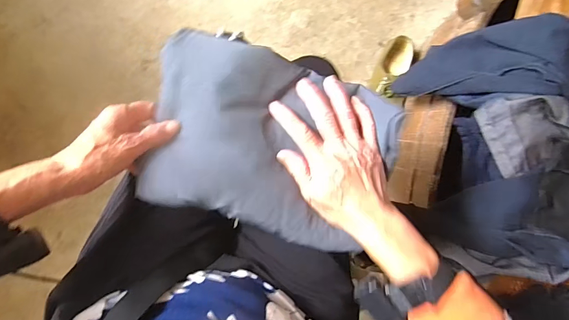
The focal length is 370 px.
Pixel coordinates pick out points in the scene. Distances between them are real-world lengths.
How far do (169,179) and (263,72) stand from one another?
0.493 ft

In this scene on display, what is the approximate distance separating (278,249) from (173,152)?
16.4cm

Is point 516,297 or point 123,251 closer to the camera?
point 123,251

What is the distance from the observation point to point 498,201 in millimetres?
578

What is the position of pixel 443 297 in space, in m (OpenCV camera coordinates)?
(0.139, 0.121, 0.330)

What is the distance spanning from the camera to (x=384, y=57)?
0.976m

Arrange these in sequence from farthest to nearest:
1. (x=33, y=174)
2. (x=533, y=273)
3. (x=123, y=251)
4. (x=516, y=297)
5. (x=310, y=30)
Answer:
1. (x=310, y=30)
2. (x=516, y=297)
3. (x=533, y=273)
4. (x=123, y=251)
5. (x=33, y=174)

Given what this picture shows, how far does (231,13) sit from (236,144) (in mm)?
633

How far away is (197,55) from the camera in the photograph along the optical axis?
379mm

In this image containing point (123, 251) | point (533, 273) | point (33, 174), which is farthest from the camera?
point (533, 273)

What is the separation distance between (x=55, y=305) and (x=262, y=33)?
743 mm

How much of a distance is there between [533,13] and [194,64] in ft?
1.824

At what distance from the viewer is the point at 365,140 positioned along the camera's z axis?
402 millimetres

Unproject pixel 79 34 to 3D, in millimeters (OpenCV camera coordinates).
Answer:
(-502, -308, 869)

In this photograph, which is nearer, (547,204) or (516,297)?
(547,204)

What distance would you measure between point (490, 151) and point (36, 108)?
0.992 metres

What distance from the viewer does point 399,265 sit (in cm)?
36.0

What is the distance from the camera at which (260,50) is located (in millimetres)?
386

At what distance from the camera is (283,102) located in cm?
40.8

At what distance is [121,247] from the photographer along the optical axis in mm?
387

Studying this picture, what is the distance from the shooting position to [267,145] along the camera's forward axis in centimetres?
40.0

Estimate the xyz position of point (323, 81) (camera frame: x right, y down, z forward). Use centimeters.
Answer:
(4.3, -8.7, 40.9)

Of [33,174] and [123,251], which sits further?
[123,251]
